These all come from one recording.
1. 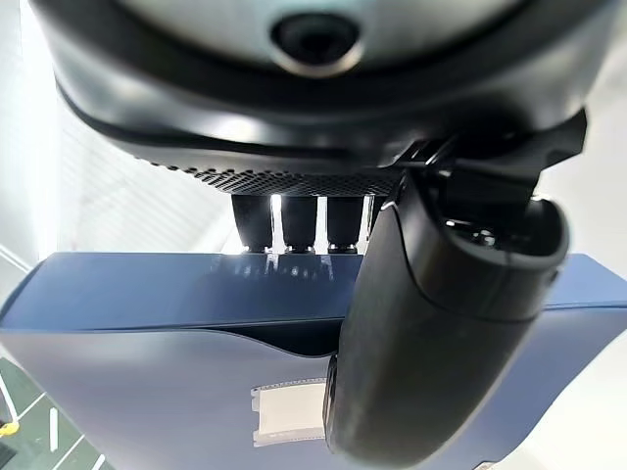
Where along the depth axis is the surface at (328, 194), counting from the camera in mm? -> 89
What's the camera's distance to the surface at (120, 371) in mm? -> 109
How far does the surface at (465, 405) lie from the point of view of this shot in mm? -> 71
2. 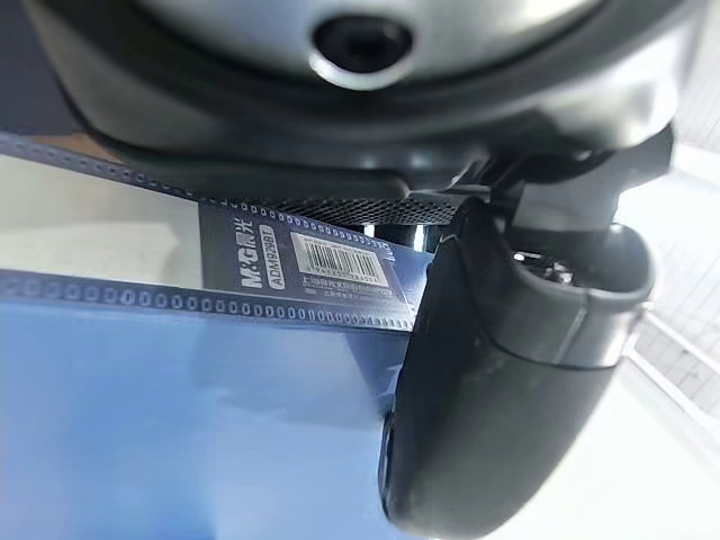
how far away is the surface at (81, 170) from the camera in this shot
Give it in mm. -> 83
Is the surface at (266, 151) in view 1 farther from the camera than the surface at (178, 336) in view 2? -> No
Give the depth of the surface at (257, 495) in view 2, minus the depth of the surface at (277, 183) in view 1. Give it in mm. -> 48
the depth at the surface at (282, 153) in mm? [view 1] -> 60
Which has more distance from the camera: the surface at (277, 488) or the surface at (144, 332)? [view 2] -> surface at (277, 488)
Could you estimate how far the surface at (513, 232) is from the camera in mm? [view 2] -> 64
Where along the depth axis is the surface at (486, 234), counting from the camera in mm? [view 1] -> 58
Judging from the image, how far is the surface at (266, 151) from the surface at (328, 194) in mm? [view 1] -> 31
